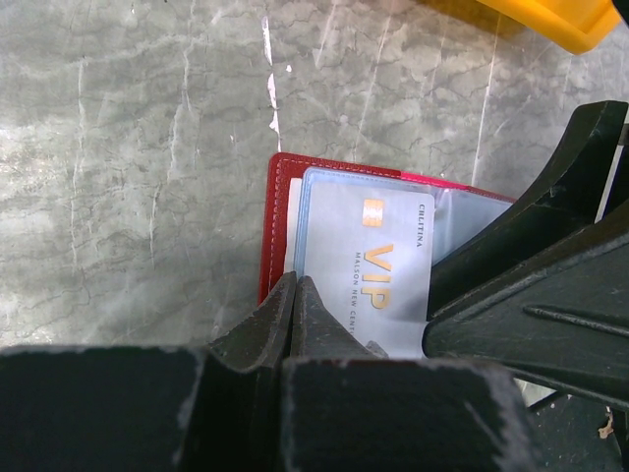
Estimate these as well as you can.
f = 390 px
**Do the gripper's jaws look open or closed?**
They look open.

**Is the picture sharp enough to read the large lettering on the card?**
Yes, the large lettering is clear enough to read, though the image is a little soft and grainy.

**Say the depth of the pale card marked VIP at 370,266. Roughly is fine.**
16cm.

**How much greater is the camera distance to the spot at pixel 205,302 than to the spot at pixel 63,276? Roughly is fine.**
2cm.

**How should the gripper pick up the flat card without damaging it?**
Grip it gently by an edge and slide it out slowly so it does not bend.

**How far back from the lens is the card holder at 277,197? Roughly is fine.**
15cm.

